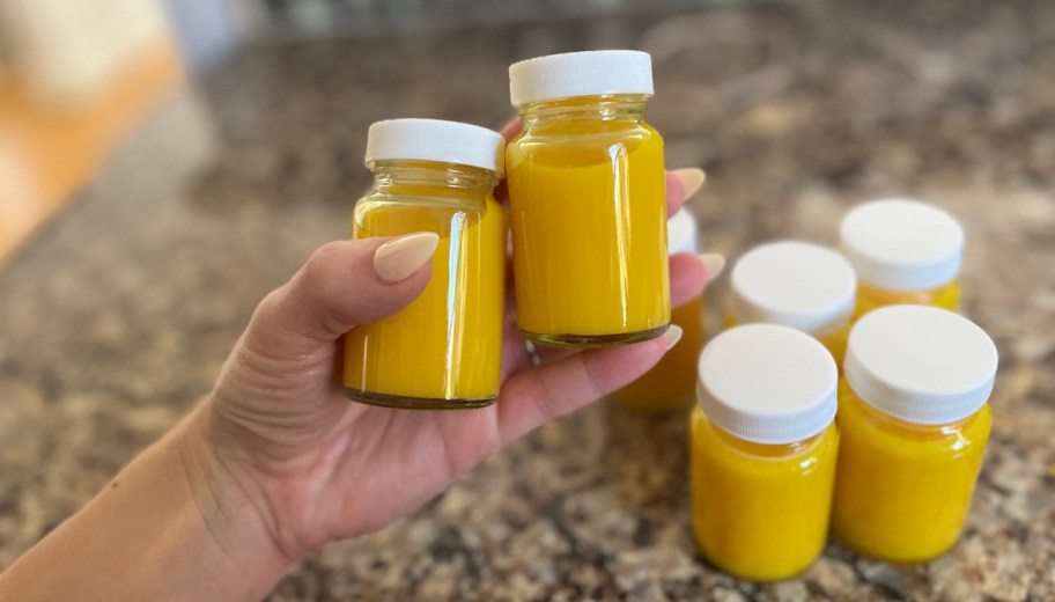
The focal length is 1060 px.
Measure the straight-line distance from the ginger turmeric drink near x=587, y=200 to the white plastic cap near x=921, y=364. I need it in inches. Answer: 4.2 in
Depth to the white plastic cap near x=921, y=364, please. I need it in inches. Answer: 11.6 in
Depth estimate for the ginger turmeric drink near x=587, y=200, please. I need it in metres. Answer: 0.274 m
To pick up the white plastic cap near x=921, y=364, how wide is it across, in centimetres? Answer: 4.2 cm
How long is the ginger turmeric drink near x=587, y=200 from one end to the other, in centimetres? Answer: 7.7 cm
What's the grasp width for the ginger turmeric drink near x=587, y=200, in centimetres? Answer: 4.1 cm
